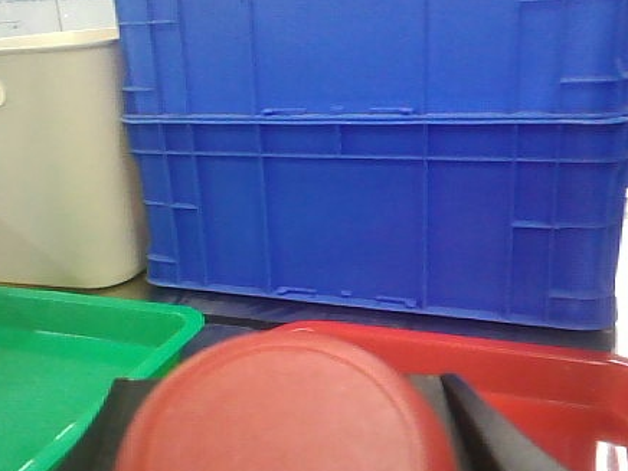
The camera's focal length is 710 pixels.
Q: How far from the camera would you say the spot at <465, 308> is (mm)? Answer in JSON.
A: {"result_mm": 572}
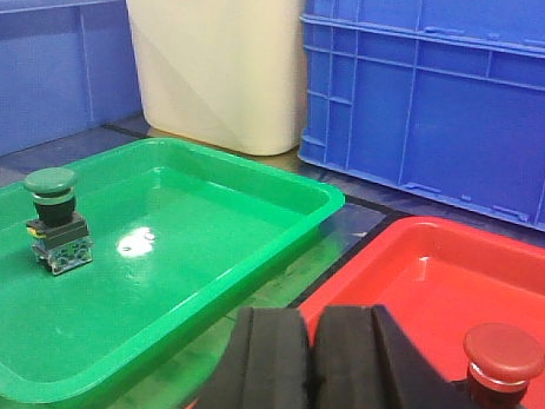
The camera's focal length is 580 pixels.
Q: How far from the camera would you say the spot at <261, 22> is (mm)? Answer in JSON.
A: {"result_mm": 605}
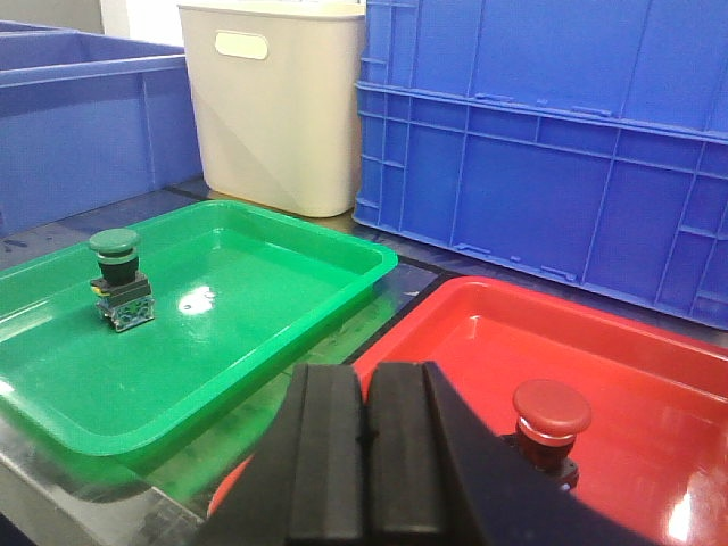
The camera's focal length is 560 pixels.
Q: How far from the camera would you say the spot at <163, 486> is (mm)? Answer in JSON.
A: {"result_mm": 317}
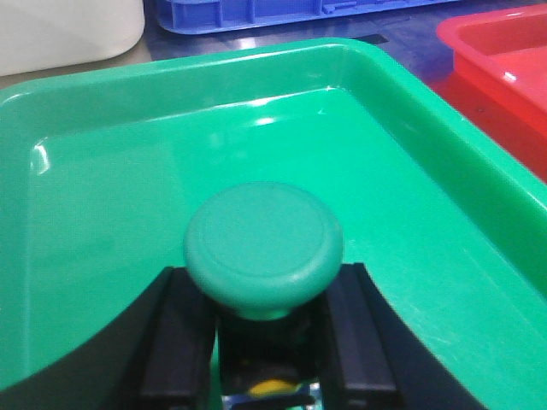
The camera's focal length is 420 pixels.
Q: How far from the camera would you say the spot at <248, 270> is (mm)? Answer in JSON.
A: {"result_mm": 86}
